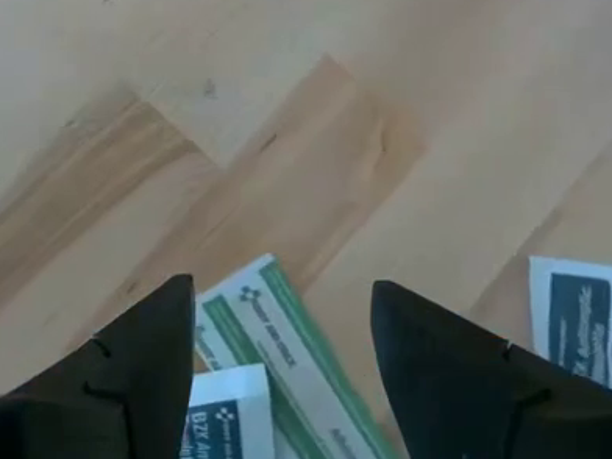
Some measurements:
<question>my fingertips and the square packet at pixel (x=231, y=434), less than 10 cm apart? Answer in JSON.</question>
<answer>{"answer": true}</answer>
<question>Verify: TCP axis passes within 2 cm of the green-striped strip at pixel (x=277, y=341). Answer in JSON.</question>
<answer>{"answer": false}</answer>
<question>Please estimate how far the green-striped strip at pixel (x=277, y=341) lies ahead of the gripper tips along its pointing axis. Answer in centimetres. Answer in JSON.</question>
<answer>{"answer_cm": 3.3}</answer>
